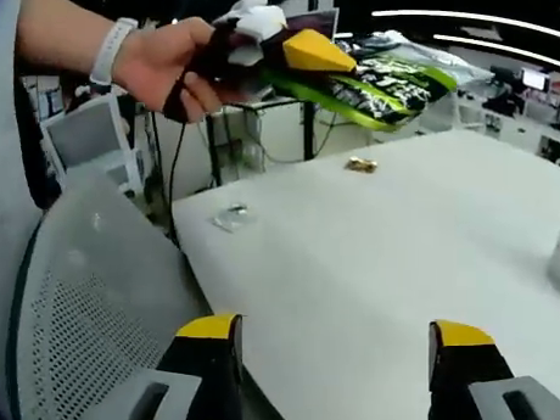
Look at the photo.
Q: What is the distance between the camera and the spot at (257,354)?
Options: 1.8 inches | 0.8 inches | 7.7 inches | 3.7 inches
A: 7.7 inches
Q: I want to know how far the spot at (404,179) is from the camera.
Options: 9.2 inches | 4.8 inches | 17.9 inches | 2.5 inches
A: 17.9 inches
Q: Does the gap between the lens and the spot at (284,85) exceed 4 inches?
Options: Yes | No
A: Yes
Q: Quick one: depth of the spot at (195,32)?
Options: 26.3 inches | 13.7 inches | 50.5 inches | 7.1 inches
A: 7.1 inches
Q: Depth to the spot at (371,312), please.
Options: 4.0 inches | 18.7 inches | 8.7 inches | 1.9 inches
A: 8.7 inches
Q: How far does the camera sit from the spot at (502,83)?
Options: 206.1 inches | 124.6 inches | 340.9 inches
A: 124.6 inches
Q: What's the depth to the spot at (533,283)?
Options: 7.7 inches | 4.7 inches | 19.9 inches | 12.4 inches
A: 7.7 inches
